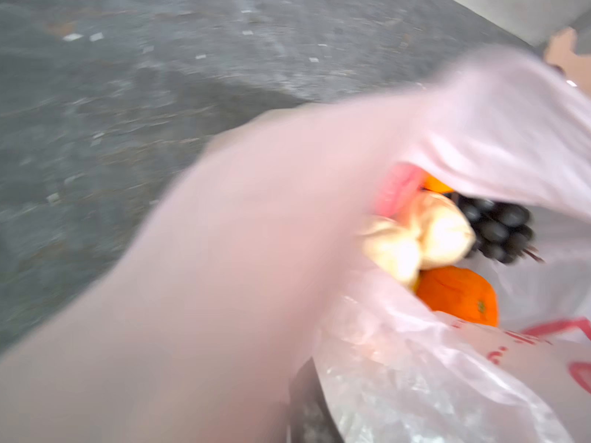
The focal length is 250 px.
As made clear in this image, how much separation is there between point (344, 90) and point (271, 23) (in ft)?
0.326

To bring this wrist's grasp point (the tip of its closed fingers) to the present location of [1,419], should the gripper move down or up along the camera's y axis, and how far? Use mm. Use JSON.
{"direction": "down", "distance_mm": 42}

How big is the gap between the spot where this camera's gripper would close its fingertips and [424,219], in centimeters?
14.9

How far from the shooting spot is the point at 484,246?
0.245m

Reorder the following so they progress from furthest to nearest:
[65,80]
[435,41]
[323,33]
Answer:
[435,41] → [323,33] → [65,80]

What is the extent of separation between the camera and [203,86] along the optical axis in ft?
0.663

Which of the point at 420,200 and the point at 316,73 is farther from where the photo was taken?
the point at 316,73

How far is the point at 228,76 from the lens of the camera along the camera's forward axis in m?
0.214

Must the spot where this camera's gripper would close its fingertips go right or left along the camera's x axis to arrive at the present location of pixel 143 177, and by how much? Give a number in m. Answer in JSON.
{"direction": "left", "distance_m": 0.103}

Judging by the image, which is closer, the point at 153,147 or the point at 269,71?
the point at 153,147

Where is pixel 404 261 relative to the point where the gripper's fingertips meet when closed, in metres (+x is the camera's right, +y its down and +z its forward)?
(0.073, -0.024, 0.066)

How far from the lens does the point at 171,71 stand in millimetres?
194

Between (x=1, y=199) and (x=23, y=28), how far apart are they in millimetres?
113

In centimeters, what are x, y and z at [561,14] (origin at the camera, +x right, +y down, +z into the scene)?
(57.8, -42.2, 53.5)

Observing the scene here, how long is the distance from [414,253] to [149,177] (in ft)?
0.618

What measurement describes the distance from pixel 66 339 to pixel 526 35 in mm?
913

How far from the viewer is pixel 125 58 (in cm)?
18.1

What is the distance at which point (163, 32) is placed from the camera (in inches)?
7.79

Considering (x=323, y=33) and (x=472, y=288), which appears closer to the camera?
(x=472, y=288)

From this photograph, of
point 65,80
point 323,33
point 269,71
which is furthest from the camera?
point 323,33

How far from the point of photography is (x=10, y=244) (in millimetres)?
134

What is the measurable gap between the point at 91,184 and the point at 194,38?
5.70 inches

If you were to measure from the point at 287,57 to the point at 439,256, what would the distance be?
22.3cm

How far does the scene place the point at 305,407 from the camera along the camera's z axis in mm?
69

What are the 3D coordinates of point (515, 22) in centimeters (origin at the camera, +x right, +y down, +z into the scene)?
(47.9, -40.6, 53.5)

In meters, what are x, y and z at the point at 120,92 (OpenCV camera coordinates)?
(-0.128, -0.089, 0.175)

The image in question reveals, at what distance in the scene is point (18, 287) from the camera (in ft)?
0.435
